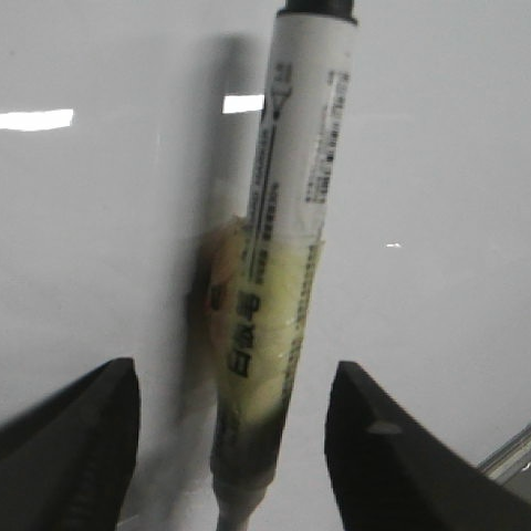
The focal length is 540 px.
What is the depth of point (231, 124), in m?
0.121
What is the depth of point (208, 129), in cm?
11.8
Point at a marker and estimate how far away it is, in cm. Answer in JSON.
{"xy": [258, 304], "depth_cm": 11.0}
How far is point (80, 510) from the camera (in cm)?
7.1
